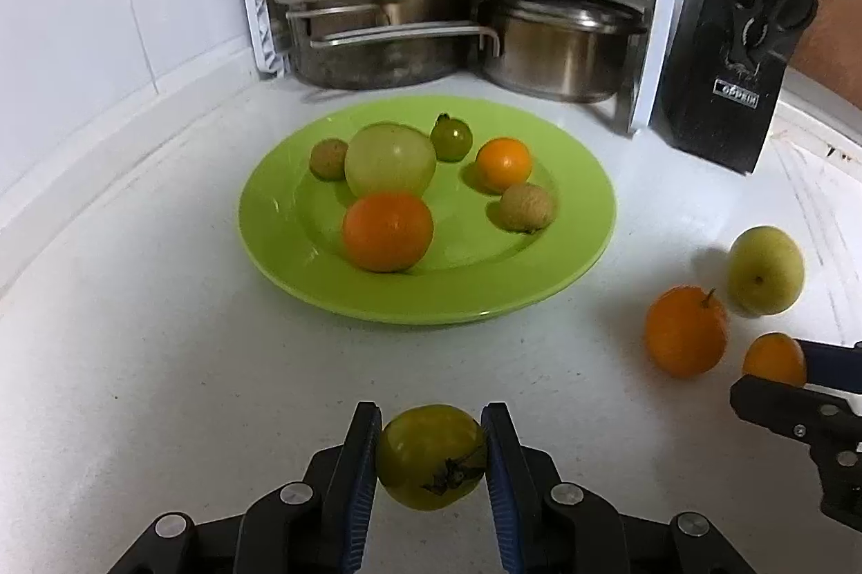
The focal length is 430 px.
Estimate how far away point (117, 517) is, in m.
0.128
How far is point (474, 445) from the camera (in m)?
0.101
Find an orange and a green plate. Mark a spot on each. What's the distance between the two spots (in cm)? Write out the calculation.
Orange: at (387, 228), depth ≈ 18.2 cm
Green plate: at (475, 269), depth ≈ 20.0 cm
Difference in the image plane ≈ 4.3 cm
Depth difference = 20.0 - 18.2 = 1.8 cm
Distance = √(difference in the image plane² + depth difference²) = √(4.3² + 1.8²) = 4.7 cm
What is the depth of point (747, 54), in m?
0.218
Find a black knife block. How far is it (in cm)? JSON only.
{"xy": [717, 107], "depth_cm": 26.2}
